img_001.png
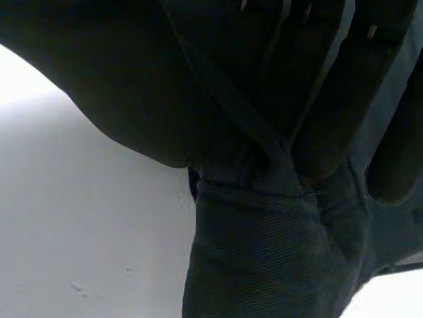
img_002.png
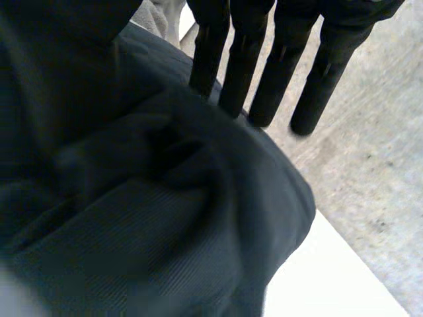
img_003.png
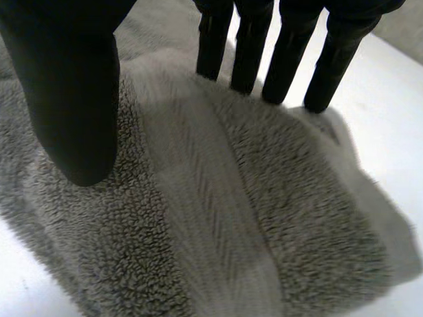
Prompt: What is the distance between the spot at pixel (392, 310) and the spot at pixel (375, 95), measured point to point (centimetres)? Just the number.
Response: 28.7

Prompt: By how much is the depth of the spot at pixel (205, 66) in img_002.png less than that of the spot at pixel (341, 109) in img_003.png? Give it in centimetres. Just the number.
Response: 16.8

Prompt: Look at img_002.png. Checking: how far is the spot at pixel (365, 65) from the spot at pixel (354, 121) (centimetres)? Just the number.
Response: 12.8

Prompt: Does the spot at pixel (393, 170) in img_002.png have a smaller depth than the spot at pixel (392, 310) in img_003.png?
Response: no

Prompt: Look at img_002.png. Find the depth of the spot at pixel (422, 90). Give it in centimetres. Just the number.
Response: 50.0

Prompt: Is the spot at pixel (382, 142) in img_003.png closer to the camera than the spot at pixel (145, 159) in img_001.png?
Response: no

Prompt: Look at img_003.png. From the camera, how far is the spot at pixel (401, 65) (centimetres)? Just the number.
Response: 49.7

